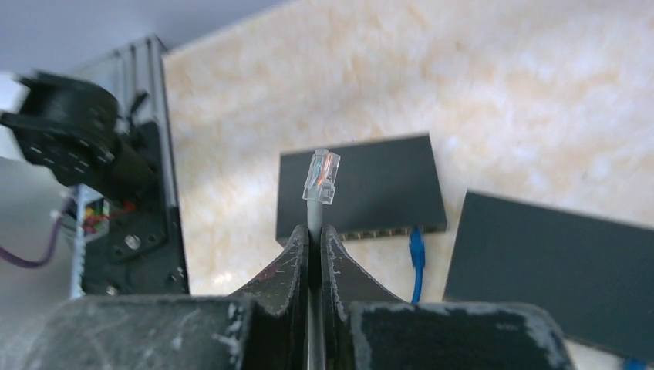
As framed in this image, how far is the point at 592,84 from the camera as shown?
353mm

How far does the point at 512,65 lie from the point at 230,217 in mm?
370

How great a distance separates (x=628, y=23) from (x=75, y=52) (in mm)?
794

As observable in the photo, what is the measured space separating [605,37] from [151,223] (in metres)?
0.56

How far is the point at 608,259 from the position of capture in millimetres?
250

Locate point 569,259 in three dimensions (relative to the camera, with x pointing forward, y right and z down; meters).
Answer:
(0.256, 0.188, 0.056)

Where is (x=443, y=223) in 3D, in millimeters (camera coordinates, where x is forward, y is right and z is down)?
(291, 102, 31)

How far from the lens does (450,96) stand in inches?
15.14

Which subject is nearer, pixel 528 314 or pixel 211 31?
pixel 528 314

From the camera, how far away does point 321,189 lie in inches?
5.45

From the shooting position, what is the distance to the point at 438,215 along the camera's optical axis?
0.29m

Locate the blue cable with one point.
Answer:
(417, 255)

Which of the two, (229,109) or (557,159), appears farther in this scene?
(229,109)

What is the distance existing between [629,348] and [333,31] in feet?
1.54

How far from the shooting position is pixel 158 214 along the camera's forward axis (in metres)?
0.38

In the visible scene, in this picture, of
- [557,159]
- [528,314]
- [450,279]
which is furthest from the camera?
[557,159]

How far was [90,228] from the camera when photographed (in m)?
0.40

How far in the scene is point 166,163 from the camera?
0.43m

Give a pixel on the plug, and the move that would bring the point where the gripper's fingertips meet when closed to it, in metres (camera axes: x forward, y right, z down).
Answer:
[321, 176], offset (-0.010, 0.002, -0.025)
